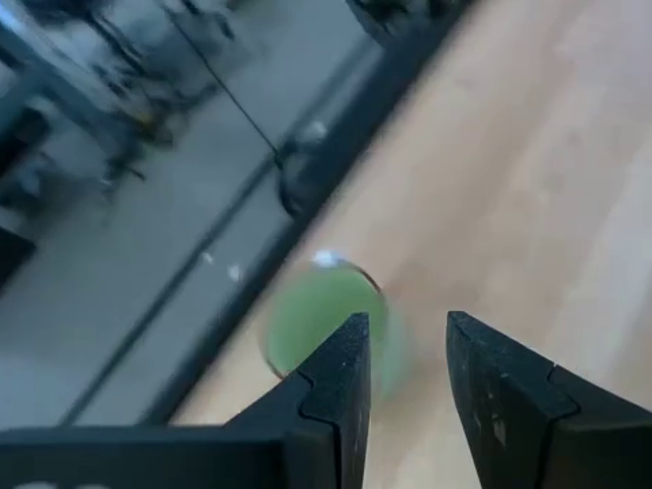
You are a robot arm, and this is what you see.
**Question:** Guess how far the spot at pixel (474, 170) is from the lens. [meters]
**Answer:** 0.42

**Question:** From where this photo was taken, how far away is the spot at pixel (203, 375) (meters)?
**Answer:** 0.43

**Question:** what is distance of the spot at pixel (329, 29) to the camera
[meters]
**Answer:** 2.38

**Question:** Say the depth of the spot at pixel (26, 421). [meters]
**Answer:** 1.79

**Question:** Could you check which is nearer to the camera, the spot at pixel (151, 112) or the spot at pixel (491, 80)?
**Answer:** spot at pixel (491, 80)

